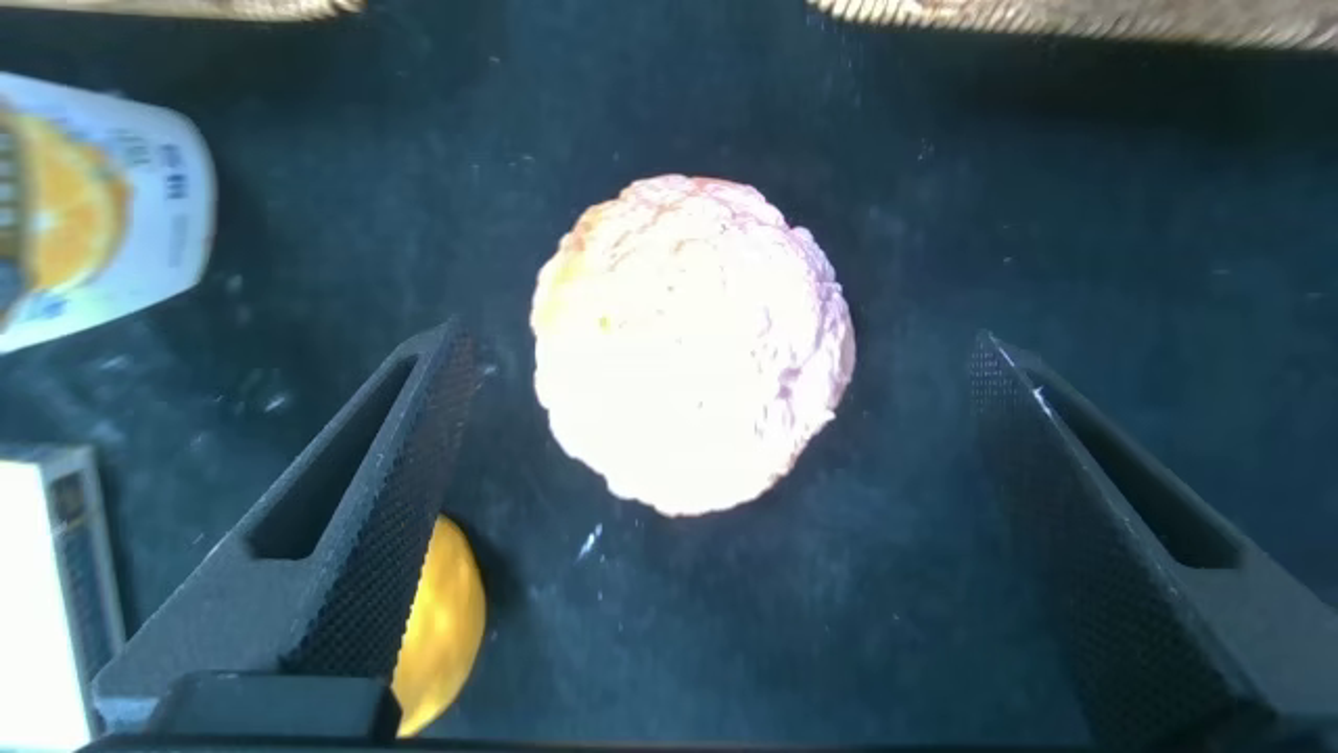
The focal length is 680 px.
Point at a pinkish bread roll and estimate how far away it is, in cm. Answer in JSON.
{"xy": [690, 348], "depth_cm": 13.0}
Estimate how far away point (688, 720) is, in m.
0.206
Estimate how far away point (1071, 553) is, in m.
0.092
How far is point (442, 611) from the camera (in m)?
0.170
